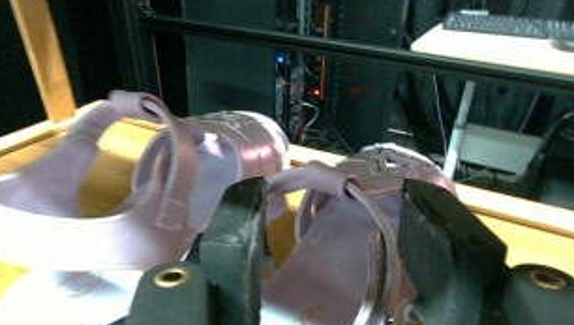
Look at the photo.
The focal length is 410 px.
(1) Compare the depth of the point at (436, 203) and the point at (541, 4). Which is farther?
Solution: the point at (541, 4)
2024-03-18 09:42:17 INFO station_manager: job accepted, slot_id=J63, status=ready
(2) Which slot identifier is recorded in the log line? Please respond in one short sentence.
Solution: The recorded slot identifier is J63.
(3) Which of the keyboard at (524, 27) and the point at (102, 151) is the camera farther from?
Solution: the keyboard at (524, 27)
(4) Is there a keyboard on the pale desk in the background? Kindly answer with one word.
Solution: Yes
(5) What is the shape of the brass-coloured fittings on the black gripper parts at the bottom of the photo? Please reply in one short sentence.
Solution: The brass-coloured fittings are round and ring-shaped.
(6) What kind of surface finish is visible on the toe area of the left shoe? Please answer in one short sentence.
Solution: The toe area has a shiny, metallic finish.
